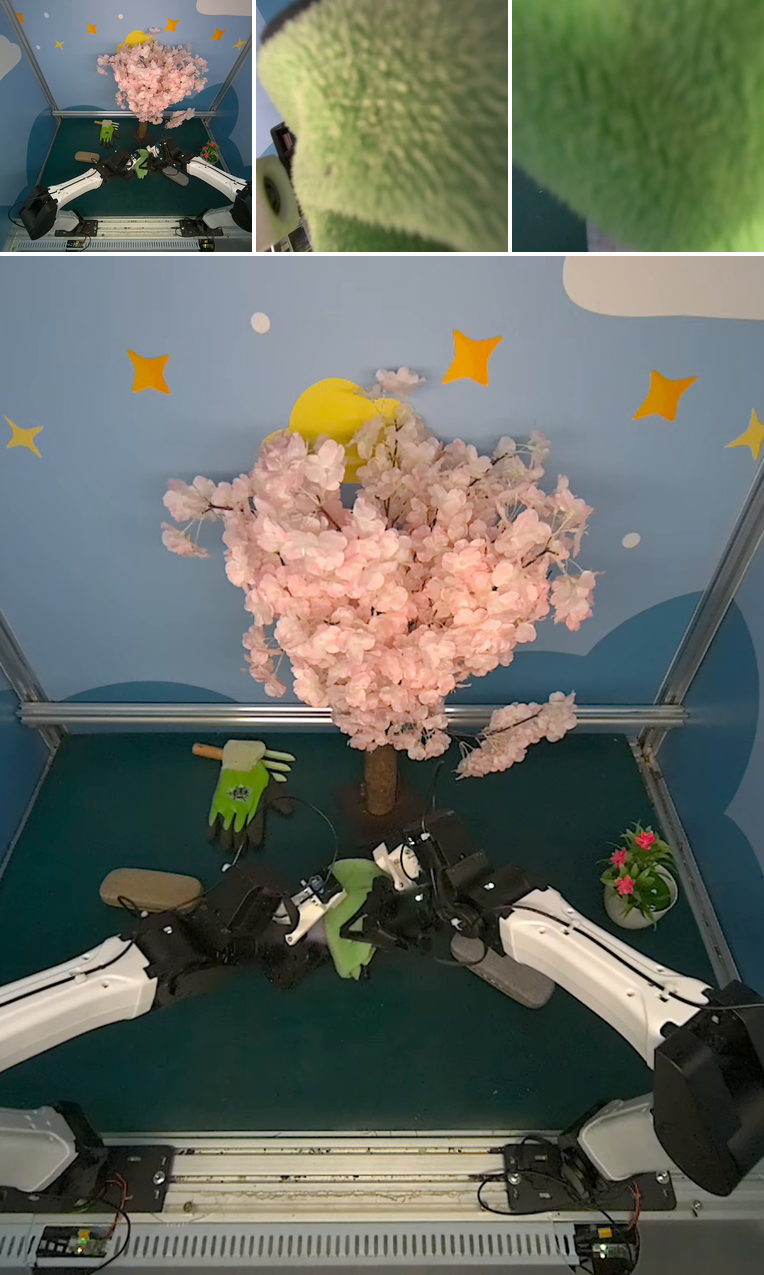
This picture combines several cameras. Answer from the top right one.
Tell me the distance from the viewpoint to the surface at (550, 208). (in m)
0.244 meters.
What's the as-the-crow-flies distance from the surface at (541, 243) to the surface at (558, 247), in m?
0.017 meters.
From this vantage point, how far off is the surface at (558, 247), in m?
0.230 meters.
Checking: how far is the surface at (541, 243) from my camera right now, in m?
0.236 meters.
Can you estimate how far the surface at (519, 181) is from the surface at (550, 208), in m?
0.044 meters.
